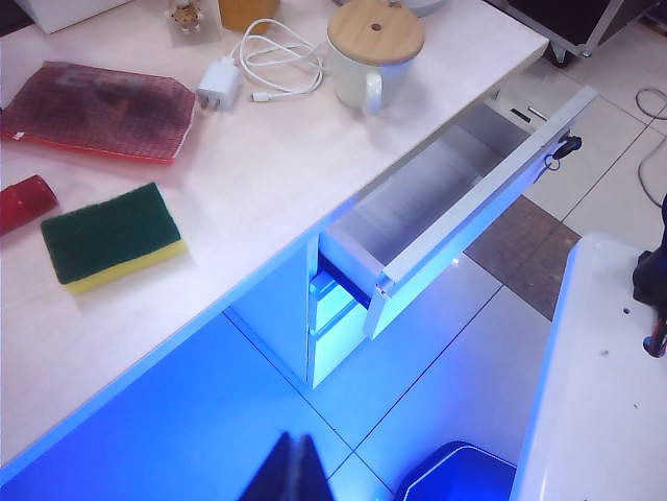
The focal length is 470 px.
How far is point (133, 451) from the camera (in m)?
1.076
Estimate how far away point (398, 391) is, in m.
1.200
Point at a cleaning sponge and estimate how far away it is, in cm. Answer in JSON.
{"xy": [113, 235], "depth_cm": 41.3}
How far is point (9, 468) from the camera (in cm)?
34.6
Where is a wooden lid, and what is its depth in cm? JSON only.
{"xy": [374, 53], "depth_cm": 48.5}
